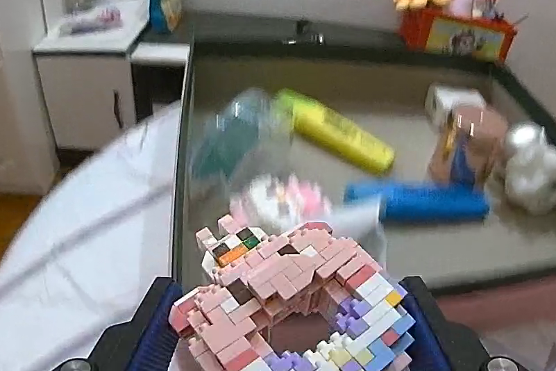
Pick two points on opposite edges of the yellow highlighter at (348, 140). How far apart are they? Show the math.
Actual size ≈ 10.0 cm
Endpoints: (275, 98), (391, 165)
Size in pixels = sqrt((391 - 275)^2 + (165 - 98)^2) = 134 px
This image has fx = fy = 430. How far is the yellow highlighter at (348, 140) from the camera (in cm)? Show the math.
Depth = focal length * actual size / size in pixels = 430 * 10.0 / 134 = 32.1 cm
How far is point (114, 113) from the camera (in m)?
1.143
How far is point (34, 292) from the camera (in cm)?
19.6
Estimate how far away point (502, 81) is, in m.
0.345
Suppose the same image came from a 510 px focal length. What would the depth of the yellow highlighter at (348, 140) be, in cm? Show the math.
Depth = focal length * actual size / size in pixels = 510 * 10.0 / 134 = 38.1 cm
